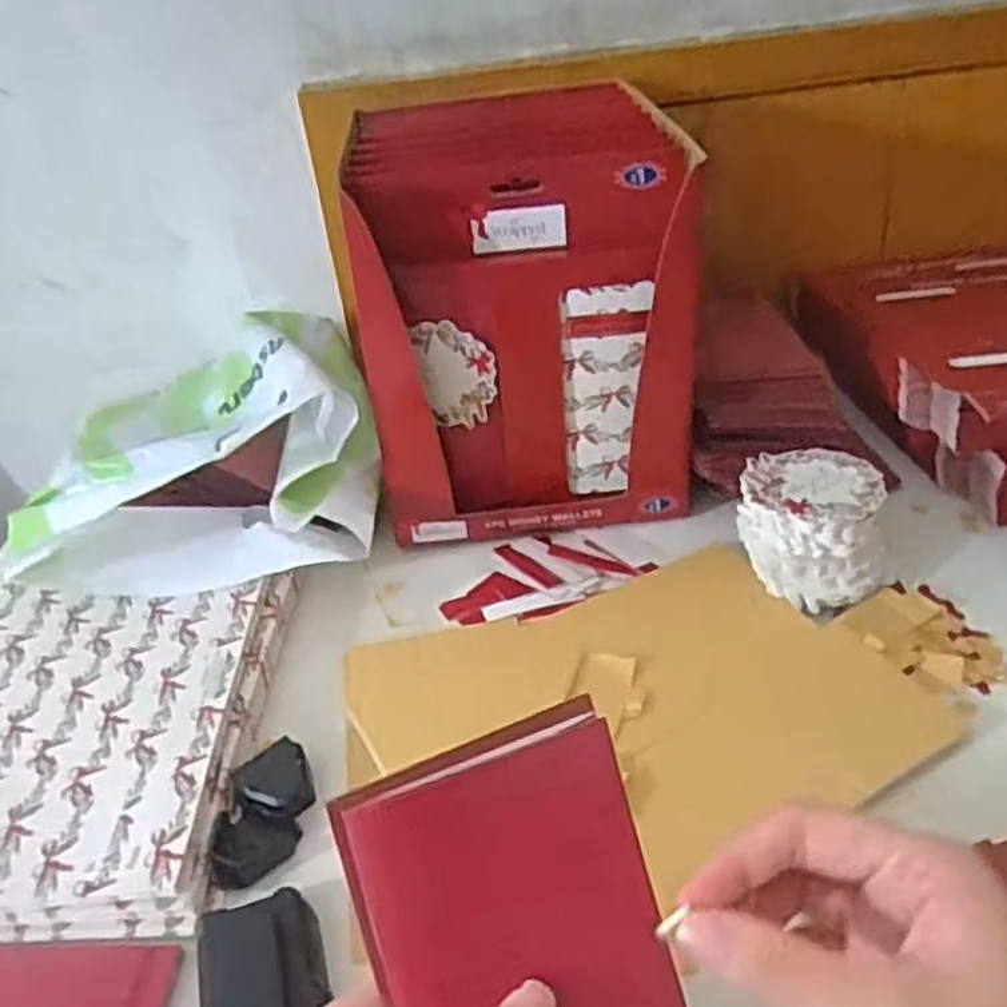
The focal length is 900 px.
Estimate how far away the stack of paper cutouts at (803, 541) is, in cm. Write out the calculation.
Edges: (812, 449), (812, 614)
Physical size ≈ 9.9 cm
Size in pixels = 614 - 449 = 165 px
Depth = focal length · physical size / size in pixels = 900 · 9.9 / 165 = 54.0 cm
